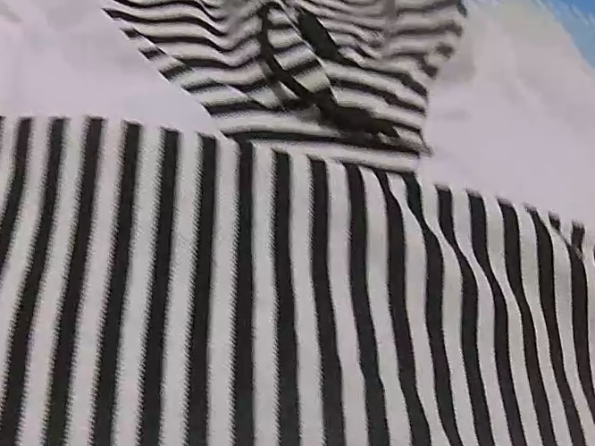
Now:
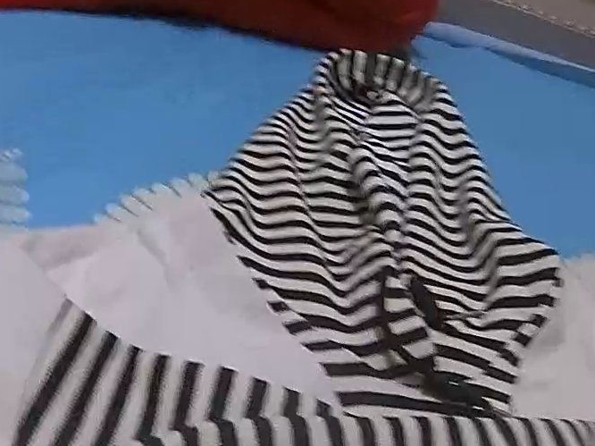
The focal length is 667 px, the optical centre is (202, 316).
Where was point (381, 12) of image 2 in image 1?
out of view
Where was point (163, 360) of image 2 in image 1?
[27, 123]
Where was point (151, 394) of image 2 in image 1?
[18, 159]
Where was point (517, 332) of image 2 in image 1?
[422, 62]
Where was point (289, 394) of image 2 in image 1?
[168, 134]
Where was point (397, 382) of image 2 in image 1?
[290, 116]
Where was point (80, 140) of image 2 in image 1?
out of view
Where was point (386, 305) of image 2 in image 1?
[272, 41]
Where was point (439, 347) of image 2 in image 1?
[335, 79]
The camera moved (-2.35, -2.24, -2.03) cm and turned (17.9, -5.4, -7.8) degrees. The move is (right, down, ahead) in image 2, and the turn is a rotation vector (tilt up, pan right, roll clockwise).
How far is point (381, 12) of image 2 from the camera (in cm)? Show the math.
Same point in image 1: out of view, so can't triangulate
Depth by eye ≈ 63.0 cm
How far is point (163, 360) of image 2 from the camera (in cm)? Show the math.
Same point in image 1: (27, 123)
Lens distortion: too large to triangulate
Depth by eye ≈ 30.8 cm
